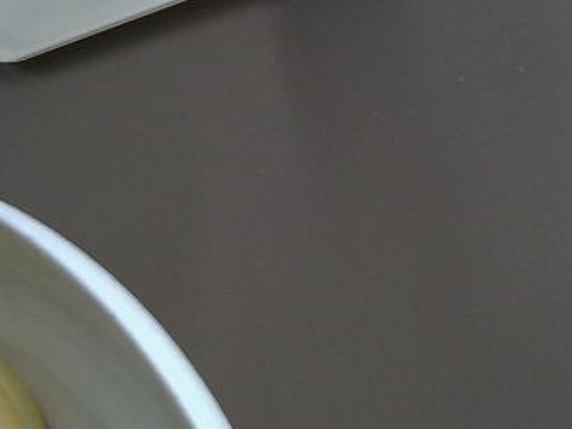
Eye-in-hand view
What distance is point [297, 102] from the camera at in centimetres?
39.0 cm

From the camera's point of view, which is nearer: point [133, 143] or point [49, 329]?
Point [49, 329]

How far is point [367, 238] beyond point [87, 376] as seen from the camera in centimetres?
20.1 cm

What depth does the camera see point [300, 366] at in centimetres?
38.9 cm

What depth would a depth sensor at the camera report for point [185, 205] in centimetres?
40.8 cm

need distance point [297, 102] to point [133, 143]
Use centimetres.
9.1 cm

